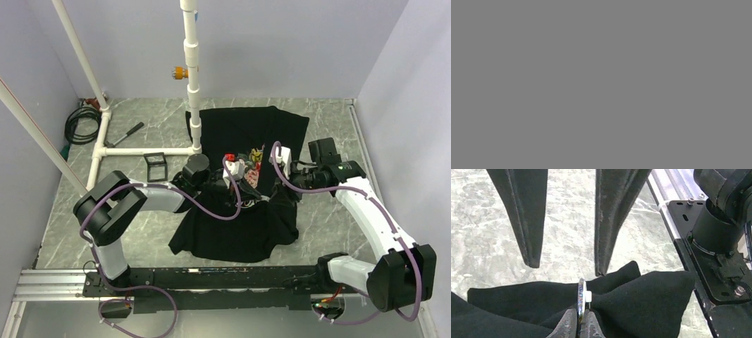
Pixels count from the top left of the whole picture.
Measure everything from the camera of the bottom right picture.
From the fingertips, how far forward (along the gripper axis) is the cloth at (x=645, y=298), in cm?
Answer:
Estimated 8.8 centimetres.
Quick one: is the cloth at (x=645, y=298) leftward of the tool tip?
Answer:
no
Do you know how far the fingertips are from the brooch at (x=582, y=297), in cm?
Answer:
About 1.1 centimetres straight-line.
